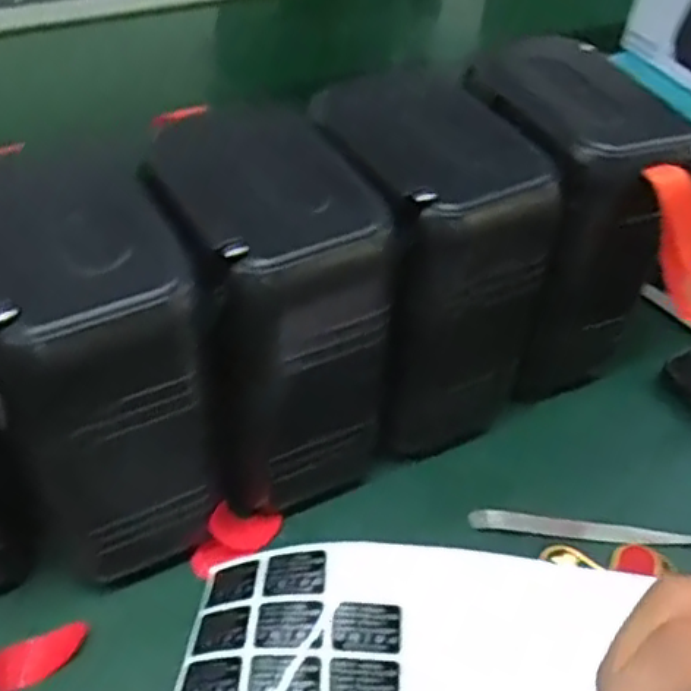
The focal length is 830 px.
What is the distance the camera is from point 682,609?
224 millimetres

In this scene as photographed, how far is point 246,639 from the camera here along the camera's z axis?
1.076ft

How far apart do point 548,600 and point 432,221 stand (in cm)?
16.0

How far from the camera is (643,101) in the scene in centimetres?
41.1

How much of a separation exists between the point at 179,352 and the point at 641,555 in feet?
0.79

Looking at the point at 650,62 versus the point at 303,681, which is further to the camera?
the point at 650,62

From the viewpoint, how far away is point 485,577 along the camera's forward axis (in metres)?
0.34

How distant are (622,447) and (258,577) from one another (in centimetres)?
21.7

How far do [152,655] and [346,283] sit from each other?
0.579ft

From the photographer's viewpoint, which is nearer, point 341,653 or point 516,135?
point 341,653

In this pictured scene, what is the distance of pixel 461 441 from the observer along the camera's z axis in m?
0.42

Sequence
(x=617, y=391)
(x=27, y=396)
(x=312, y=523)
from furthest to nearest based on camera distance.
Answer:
(x=617, y=391) → (x=312, y=523) → (x=27, y=396)

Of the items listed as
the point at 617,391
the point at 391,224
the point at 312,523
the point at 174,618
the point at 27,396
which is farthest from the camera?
the point at 617,391

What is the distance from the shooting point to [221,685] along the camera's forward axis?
321 mm

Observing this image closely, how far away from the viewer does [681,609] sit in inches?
8.83

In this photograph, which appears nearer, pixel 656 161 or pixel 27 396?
pixel 27 396

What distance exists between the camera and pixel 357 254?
307 millimetres

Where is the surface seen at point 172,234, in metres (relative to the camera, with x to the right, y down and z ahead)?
(-0.061, -0.039, 0.293)

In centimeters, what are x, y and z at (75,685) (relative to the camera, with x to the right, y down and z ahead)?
(-10.9, 13.7, 33.0)

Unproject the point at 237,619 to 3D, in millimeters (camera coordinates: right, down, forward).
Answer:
(-44, 113, 337)

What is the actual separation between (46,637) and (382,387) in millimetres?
174

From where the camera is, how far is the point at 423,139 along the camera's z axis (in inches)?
15.07

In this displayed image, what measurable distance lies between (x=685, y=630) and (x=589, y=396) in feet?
0.83
